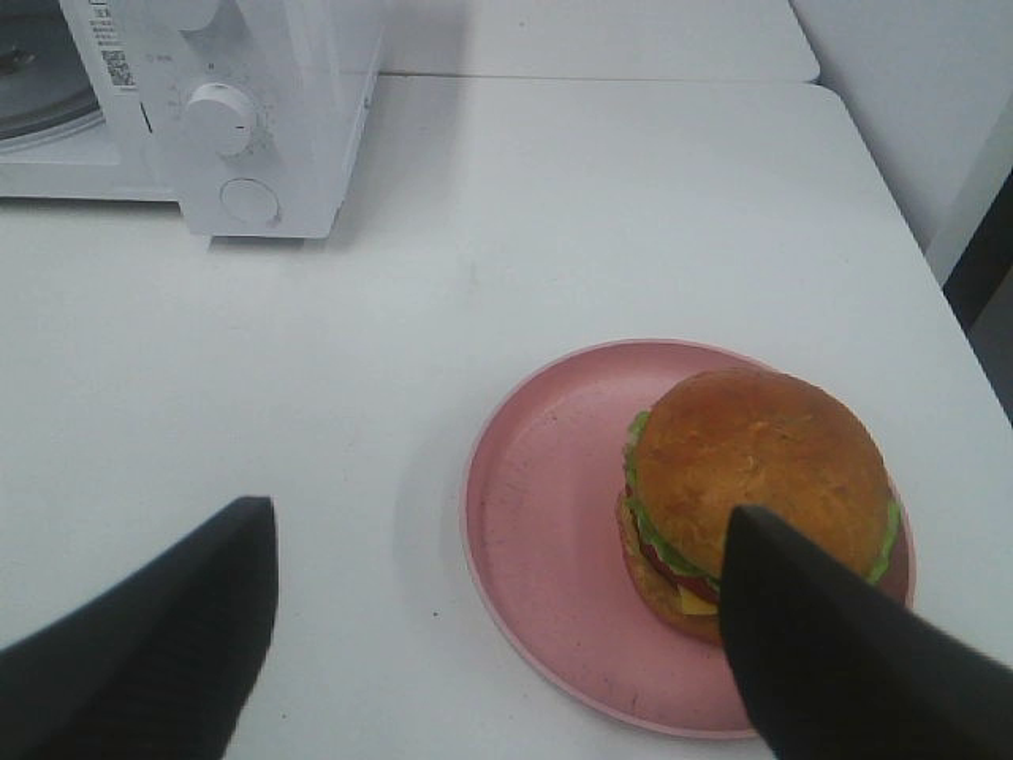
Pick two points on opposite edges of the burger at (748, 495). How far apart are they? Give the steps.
Real size ≈ 11.1 cm
Opposite edges: (622, 539), (879, 450)
Apparent size = √((879 − 622)² + (539 − 450)²) = 272 px
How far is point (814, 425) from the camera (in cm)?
29.4
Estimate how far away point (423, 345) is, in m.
0.48
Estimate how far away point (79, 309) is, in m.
0.50
